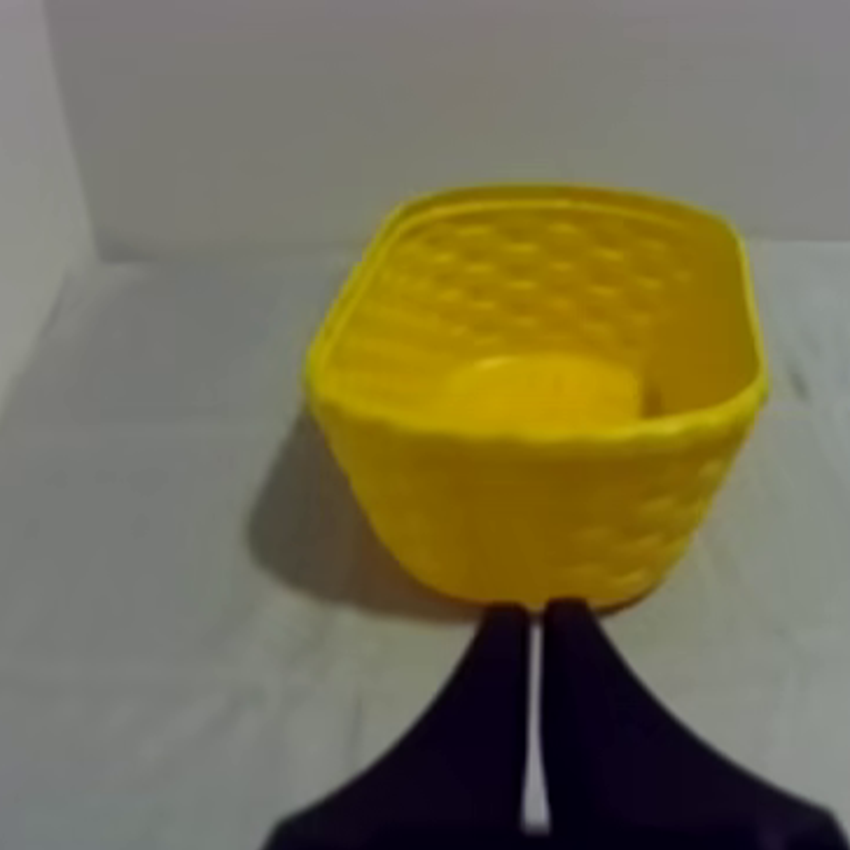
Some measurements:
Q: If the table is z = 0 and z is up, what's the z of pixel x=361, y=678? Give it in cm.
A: 0.0
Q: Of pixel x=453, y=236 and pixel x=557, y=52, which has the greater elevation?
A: pixel x=557, y=52
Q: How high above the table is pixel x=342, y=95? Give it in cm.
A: 12.2
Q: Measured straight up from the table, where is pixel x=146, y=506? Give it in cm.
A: 0.0
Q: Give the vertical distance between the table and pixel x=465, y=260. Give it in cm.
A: 7.3
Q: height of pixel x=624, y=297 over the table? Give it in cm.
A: 4.8
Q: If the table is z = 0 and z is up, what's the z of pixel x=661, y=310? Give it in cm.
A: 4.7
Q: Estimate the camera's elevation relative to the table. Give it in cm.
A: 32.0
